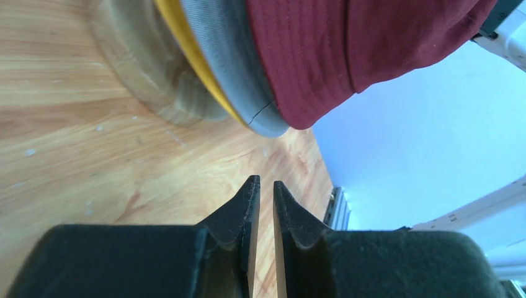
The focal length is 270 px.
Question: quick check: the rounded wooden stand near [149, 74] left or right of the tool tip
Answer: Left.

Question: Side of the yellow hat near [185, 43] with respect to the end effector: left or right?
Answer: Left.

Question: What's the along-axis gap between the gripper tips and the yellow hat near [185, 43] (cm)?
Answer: Roughly 4.9 centimetres.

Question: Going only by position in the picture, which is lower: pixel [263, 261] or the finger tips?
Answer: Pixel [263, 261].

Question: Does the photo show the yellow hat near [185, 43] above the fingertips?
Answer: Yes.

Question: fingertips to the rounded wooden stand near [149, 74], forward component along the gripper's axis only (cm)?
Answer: Roughly 7.8 centimetres.

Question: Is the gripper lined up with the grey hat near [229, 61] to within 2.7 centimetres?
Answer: No.

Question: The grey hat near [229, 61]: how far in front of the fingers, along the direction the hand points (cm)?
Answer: Roughly 4.8 centimetres.

